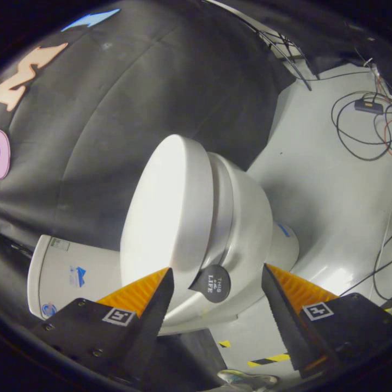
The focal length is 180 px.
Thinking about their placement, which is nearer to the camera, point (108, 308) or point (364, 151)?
point (108, 308)

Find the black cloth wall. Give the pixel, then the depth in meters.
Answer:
[109, 119], 0.517 meters

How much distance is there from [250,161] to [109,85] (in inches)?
28.08

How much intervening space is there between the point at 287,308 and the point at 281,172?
691mm

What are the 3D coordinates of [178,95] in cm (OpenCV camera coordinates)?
(-7.1, -40.2, 53.1)

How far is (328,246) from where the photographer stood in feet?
1.308

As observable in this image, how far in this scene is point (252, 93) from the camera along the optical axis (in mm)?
606

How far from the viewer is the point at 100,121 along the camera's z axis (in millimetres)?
509

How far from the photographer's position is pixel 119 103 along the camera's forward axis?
492 millimetres

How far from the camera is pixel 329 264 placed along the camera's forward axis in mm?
369

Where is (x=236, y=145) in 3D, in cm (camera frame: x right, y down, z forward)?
(16.7, -25.4, 72.7)

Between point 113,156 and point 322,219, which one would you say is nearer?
point 322,219

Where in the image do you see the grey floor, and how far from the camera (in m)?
(327, 190), 0.471 m

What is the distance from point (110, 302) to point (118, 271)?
43.4 centimetres

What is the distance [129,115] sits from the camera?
0.529 meters

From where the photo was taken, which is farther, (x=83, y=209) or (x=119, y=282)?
(x=83, y=209)

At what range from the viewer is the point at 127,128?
0.557 meters

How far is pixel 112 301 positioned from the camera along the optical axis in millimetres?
85

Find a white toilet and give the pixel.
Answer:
(246, 218)

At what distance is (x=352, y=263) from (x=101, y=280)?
27.20 inches
